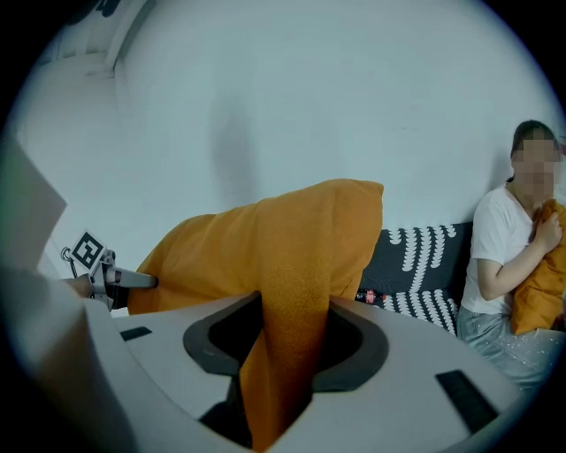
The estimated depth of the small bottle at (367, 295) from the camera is 20.2 in.
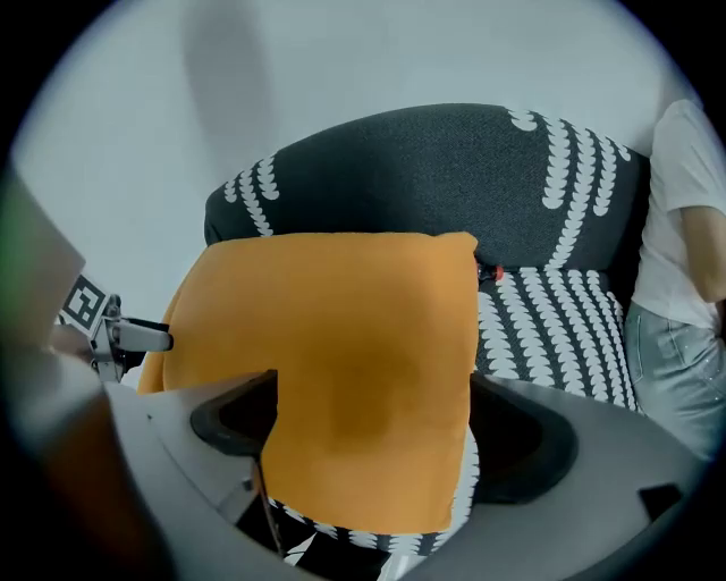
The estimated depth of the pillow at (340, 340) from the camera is 5.6 in.
